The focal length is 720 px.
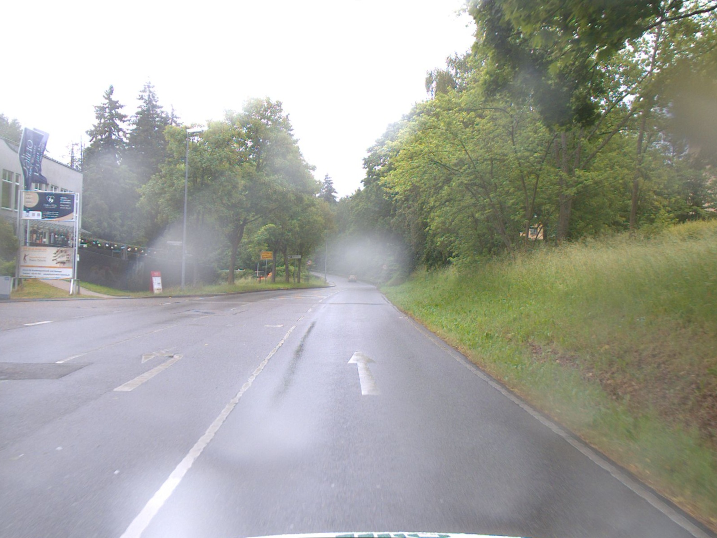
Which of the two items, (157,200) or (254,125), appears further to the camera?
(254,125)

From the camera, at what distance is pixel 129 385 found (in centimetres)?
917

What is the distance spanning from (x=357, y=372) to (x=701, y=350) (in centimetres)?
507

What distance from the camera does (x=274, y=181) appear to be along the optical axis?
2006 inches

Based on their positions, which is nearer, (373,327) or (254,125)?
(373,327)

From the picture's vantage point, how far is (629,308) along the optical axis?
14541 millimetres

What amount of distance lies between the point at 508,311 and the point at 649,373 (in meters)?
10.2

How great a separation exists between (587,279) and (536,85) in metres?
6.20

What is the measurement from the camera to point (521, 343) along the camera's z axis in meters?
14.1

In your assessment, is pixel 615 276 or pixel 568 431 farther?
pixel 615 276

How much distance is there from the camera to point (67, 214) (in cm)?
3638

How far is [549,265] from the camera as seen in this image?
2148cm

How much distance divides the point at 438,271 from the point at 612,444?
150 ft

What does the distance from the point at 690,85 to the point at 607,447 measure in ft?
44.9

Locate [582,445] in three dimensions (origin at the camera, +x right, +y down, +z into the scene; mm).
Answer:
(1969, 1478, 6377)

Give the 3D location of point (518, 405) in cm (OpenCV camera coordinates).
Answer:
(181, 147, 824)

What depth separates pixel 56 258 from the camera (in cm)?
3627

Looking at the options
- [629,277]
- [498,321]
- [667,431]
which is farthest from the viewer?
[498,321]

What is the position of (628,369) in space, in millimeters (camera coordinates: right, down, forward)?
(4254, 1510, 11422)

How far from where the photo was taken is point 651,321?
13.1 metres

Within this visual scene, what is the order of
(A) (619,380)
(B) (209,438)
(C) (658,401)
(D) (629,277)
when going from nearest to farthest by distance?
(B) (209,438) < (C) (658,401) < (A) (619,380) < (D) (629,277)

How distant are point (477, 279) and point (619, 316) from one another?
18554 millimetres

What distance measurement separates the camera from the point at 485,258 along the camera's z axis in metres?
34.0
